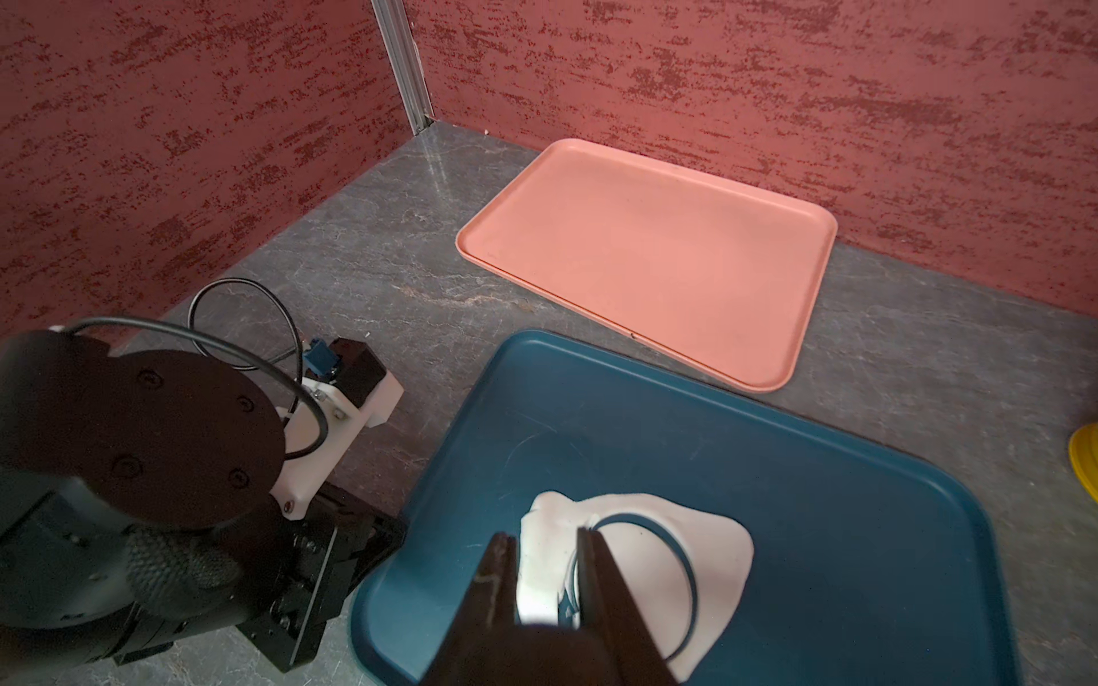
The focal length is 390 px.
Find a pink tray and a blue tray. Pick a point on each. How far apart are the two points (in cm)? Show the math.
Pink tray: pixel (684, 255), depth ~ 43.6 cm
Blue tray: pixel (875, 601), depth ~ 24.7 cm
Gap across the image ~ 25.0 cm
Depth gap = 43.6 - 24.7 = 18.9 cm
Total distance = sqrt(gap across the image**2 + depth gap**2) = sqrt(25.0**2 + 18.9**2) = 31.3 cm
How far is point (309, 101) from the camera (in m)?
0.561
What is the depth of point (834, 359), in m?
0.351
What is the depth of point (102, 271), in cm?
44.6
